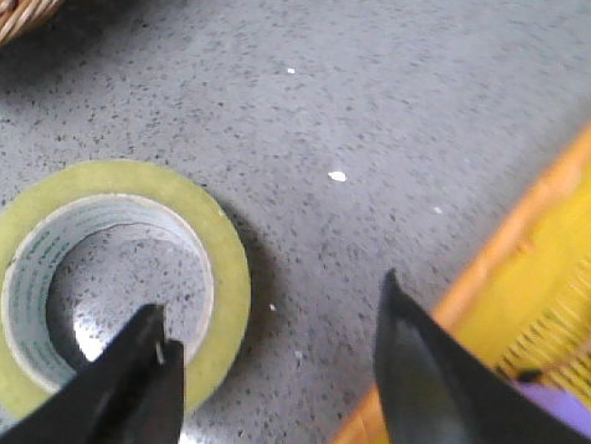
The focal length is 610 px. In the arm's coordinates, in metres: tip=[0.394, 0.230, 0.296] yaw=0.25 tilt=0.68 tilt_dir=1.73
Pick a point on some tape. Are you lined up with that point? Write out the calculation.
Tape: pixel (87, 198)
Going straight down, the gripper lands at: (250, 367)
Offset right in the picture: about -0.068 m
Offset up in the picture: about 0.067 m
Picture right, in the arm's axes = (cos(yaw), sin(yaw)) = (cos(0.25), sin(0.25)) = (0.969, 0.247)
Picture up, in the arm's axes = (-sin(yaw), cos(yaw)) = (-0.247, 0.969)
Move = offset right * picture right + offset up * picture up = -0.068 * (0.969, 0.247) + 0.067 * (-0.247, 0.969) = (-0.082, 0.048) m
Target = tip + move = (0.394, 0.230) + (-0.082, 0.048) = (0.312, 0.278) m
Distance to move = sqrt((-0.082)^2 + 0.048^2) = 0.095 m
Lined up (within 0.02 m)? 0.095 >= 0.02, so no
